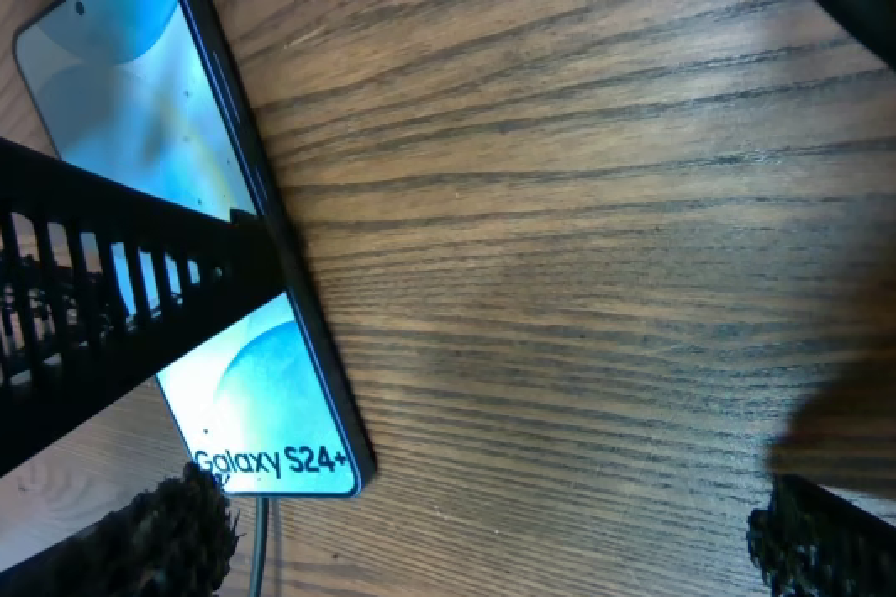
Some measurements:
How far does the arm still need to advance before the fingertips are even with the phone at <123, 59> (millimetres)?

92 mm

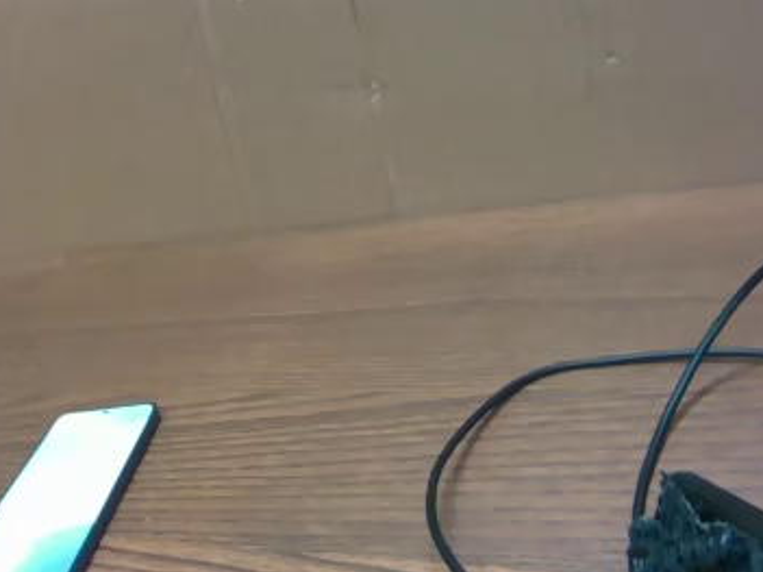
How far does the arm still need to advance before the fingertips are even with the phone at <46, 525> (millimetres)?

212 mm

